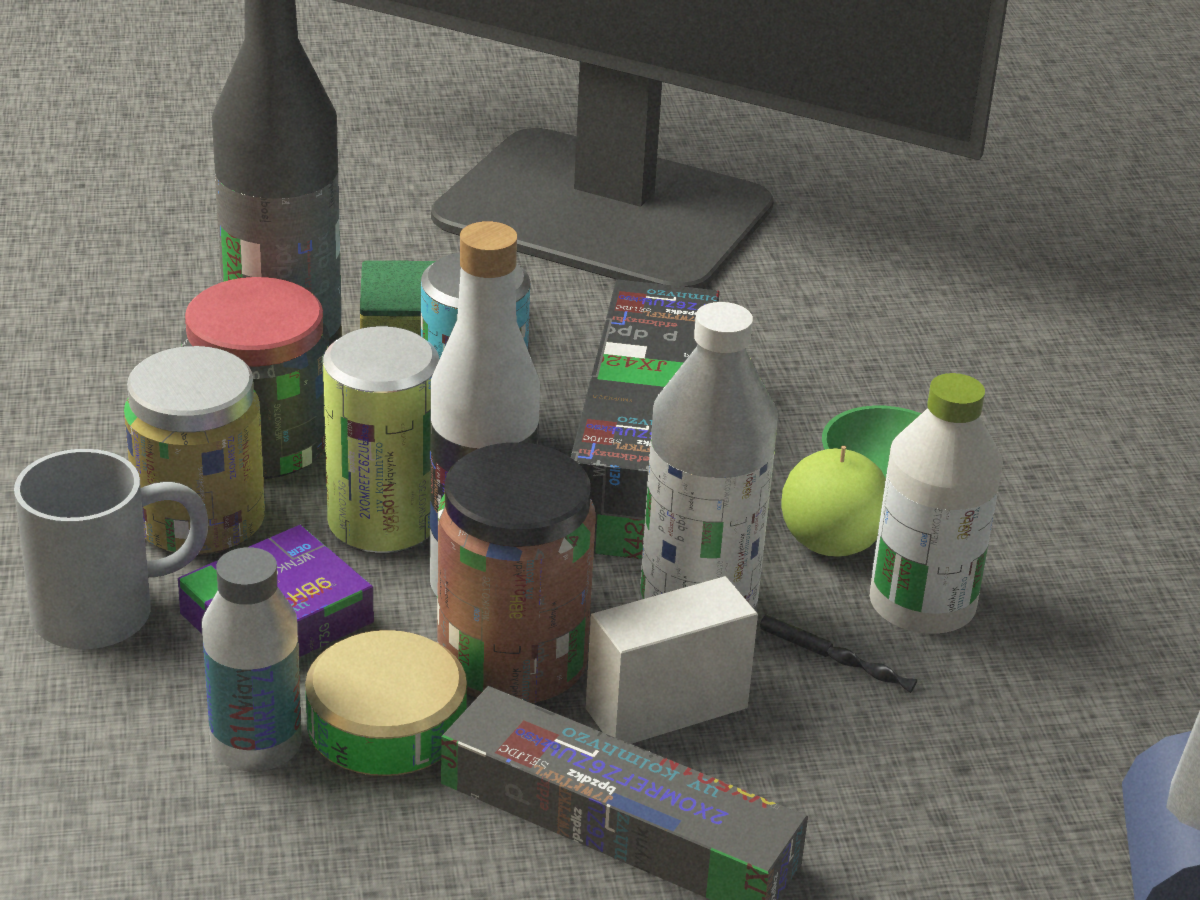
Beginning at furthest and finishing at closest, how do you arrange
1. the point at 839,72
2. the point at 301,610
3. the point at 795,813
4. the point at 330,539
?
the point at 839,72 > the point at 330,539 > the point at 301,610 > the point at 795,813

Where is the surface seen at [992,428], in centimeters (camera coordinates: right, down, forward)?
(25.6, -1.4, 148.5)

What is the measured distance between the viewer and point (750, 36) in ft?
5.12

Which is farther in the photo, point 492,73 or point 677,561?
point 492,73

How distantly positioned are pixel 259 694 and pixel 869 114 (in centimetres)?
63.6

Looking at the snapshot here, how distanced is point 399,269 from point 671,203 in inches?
9.70

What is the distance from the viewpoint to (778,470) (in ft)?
4.71

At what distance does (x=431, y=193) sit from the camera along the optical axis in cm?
170.7

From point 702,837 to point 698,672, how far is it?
120mm

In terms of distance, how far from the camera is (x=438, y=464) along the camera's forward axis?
1.26m

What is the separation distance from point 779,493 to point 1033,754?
0.857 ft

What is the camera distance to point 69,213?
1658 millimetres

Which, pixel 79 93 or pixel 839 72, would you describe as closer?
pixel 839 72

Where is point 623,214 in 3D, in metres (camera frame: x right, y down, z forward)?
(0.017, -0.173, 1.674)

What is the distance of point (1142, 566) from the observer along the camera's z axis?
4.498ft

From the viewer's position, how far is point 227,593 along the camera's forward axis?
3.731ft

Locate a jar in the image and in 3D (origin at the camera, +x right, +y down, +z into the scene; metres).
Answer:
(197, 443), at (-0.227, -0.004, 1.286)

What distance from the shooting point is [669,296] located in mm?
1475
